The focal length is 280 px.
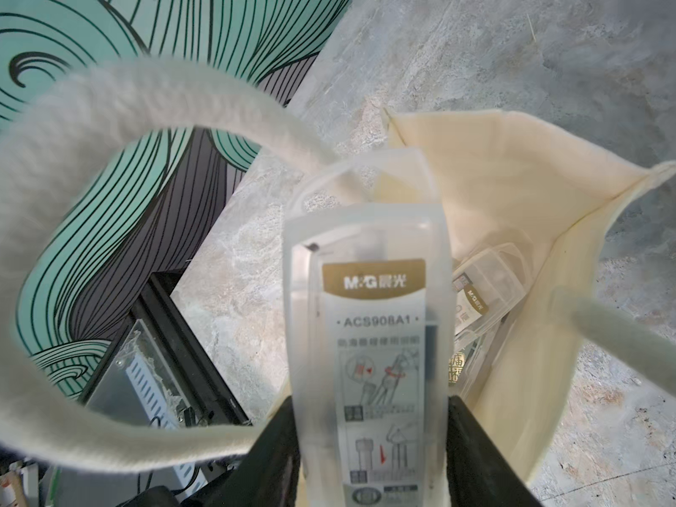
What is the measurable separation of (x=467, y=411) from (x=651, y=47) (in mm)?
342

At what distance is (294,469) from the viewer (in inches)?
3.20

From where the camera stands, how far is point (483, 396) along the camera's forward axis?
0.238m

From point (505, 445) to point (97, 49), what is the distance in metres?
0.477

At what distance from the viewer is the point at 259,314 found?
37.4cm

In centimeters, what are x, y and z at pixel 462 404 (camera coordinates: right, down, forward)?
(3.9, 4.4, 8.5)

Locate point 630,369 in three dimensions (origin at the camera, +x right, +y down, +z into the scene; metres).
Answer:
(0.225, 0.084, 0.197)

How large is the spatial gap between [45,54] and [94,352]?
15.30 inches

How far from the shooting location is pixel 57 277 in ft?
1.294

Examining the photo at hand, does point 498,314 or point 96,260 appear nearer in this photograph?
point 498,314

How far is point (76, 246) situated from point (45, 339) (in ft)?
0.471

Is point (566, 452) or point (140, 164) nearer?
point (566, 452)

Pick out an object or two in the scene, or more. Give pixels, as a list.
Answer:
- bag (504, 175)

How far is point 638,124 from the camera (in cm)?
21.6

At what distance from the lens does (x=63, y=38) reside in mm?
284

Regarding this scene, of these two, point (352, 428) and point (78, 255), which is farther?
point (78, 255)

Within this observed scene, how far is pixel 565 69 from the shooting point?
0.807 ft

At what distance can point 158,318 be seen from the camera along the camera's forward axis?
45.8 cm
